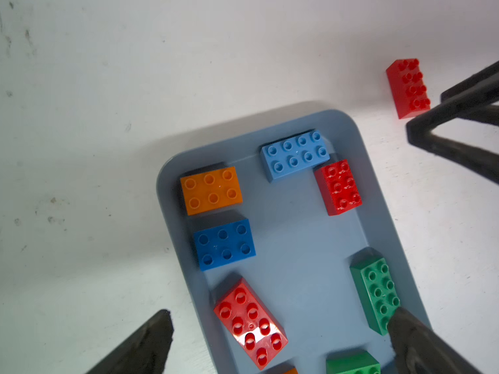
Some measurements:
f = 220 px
(1) If a person has spotted the long red brick at <250, 322>, is looking leftward in the picture the right advice for finding the long green brick at <377, 295>?
Solution: no
(2) If the light blue brick at <295, 156> drifted to the left in the image and the long green brick at <377, 295> didn't move, would the two get closer horizontally?
Solution: no
(3) Suppose a detector swapped the horizontal pixel positions of the short red brick at <338, 186> and the long red brick at <250, 322>, with x growing rightward. Would the x-value it gives the long red brick at <250, 322> be too large or too small?
Solution: too large
(4) In top-left-origin pixel coordinates, would checking whether the y of the dark blue brick at <225, 244> exceeds the y of the short red brick at <338, 186> return true?
Solution: yes
